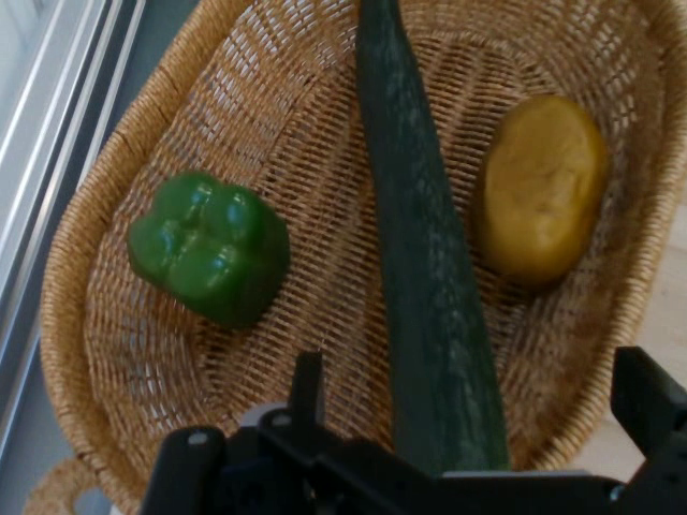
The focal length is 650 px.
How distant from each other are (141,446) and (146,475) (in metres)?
0.022

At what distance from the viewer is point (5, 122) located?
1.598ft

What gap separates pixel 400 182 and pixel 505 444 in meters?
0.119

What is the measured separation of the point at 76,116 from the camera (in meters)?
0.502

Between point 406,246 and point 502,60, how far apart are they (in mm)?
172

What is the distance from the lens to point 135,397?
1.056 feet

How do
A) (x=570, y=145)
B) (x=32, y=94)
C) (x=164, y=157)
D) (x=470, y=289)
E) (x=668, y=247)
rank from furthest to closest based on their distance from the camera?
1. (x=32, y=94)
2. (x=164, y=157)
3. (x=668, y=247)
4. (x=570, y=145)
5. (x=470, y=289)

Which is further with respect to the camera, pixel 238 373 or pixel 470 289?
pixel 238 373

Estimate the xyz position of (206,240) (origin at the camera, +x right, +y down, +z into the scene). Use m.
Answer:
(-0.061, -0.007, 0.289)

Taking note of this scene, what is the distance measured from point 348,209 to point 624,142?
146mm

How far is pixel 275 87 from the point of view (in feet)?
1.316

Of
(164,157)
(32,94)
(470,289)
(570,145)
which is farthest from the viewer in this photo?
(32,94)

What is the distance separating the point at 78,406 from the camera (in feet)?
0.918

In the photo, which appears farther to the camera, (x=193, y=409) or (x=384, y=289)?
(x=193, y=409)

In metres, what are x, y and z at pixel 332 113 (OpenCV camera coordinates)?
(-0.007, -0.088, 0.396)

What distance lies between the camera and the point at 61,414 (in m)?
0.273

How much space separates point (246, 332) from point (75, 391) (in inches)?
3.62

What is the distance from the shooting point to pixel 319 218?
14.51 inches

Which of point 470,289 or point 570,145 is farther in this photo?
point 570,145

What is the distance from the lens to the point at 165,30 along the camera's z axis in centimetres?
57.6

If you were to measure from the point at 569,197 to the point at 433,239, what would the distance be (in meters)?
0.063

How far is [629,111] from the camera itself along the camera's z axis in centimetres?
33.0

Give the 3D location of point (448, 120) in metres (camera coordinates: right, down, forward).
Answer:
(0.060, -0.078, 0.374)
